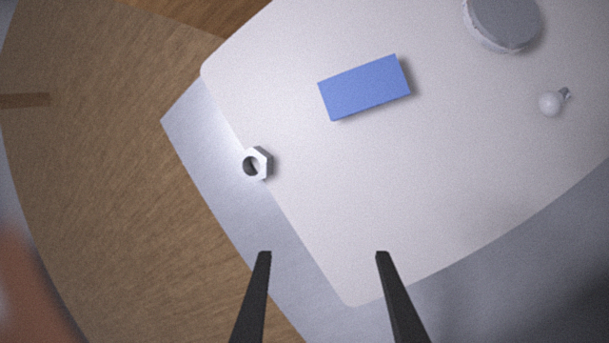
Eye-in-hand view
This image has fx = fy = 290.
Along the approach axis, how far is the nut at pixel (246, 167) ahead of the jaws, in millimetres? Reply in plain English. Depth-wise, along the approach, the nut at pixel (246, 167) lies in front of the fingers by 214 mm.
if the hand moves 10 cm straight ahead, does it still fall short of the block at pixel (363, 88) Yes.
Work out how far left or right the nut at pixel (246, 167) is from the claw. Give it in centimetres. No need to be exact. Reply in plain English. The sideways correction needed to align the end effector with the nut at pixel (246, 167) is 8 cm left.
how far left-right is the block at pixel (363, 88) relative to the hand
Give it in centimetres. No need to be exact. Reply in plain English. The side-to-side move that centers the gripper on the block at pixel (363, 88) is 5 cm right.
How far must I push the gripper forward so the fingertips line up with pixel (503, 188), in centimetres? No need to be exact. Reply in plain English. Projected onto the approach axis, the distance from the fingertips to pixel (503, 188) comes to 13 cm.
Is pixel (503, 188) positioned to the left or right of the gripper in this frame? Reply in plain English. The side of the gripper that pixel (503, 188) is on is the right.
